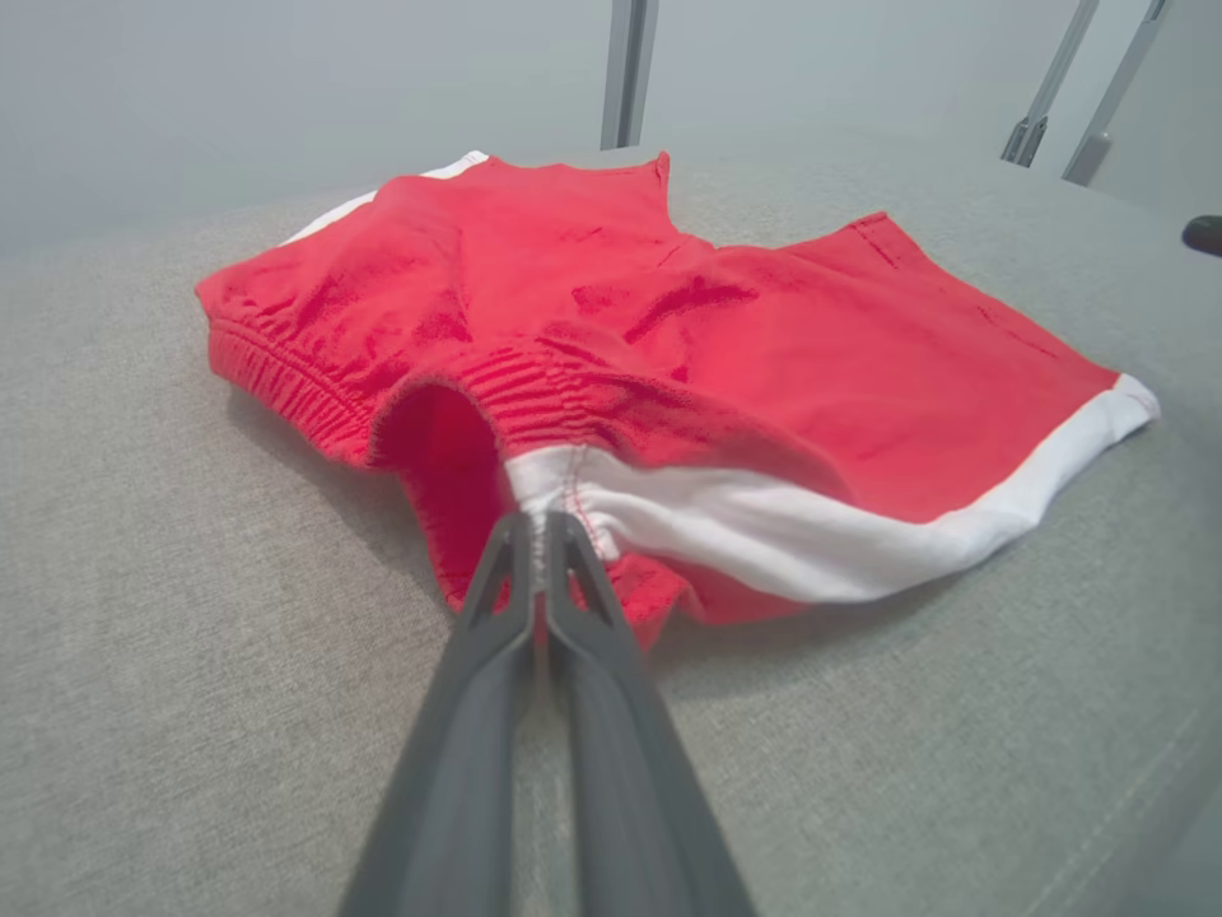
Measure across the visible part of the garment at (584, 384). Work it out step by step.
Real size ≈ 29.9 cm
Opposite edges: (209, 318), (1077, 472)
Size in the image = √((1077 - 209)² + (472 - 318)²) = 882 px
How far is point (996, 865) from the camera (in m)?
0.144
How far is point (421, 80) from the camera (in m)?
0.627
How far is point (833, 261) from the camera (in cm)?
29.2
